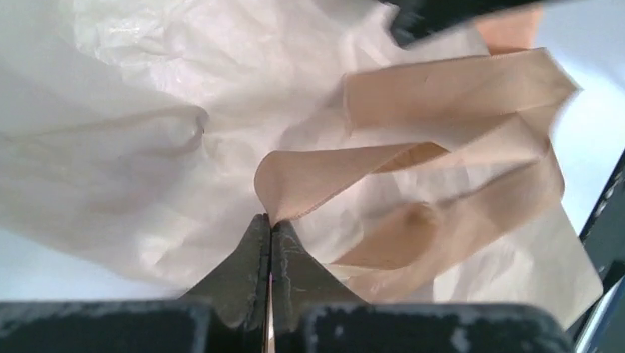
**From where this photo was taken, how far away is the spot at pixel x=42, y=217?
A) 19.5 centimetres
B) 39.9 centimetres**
A

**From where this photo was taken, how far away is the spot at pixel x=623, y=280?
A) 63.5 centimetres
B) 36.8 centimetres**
B

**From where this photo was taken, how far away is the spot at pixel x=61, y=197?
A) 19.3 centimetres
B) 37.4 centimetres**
A

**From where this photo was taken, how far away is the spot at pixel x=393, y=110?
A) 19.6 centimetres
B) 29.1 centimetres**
A

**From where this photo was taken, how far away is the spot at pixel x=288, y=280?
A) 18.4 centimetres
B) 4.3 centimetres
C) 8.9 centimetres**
C

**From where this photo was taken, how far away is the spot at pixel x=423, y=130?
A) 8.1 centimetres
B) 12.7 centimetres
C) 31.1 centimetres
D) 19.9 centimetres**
D

